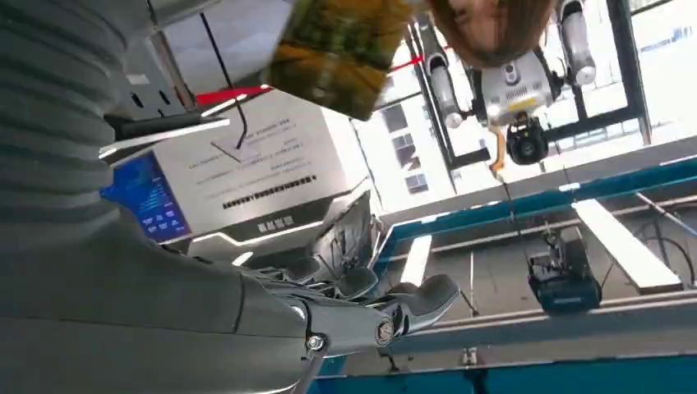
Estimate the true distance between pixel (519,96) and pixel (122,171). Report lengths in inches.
173.3 in
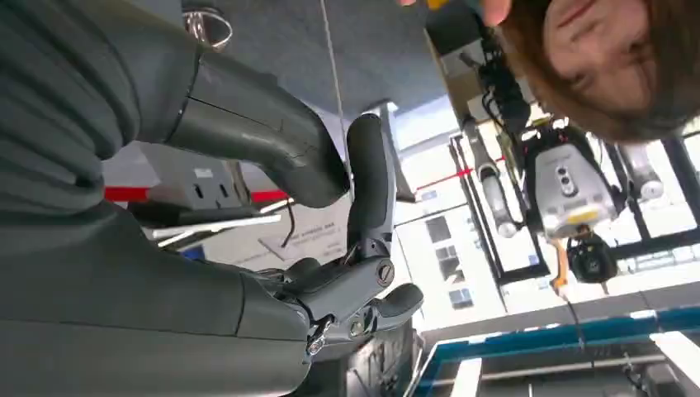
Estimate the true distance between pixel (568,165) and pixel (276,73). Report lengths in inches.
69.1 in
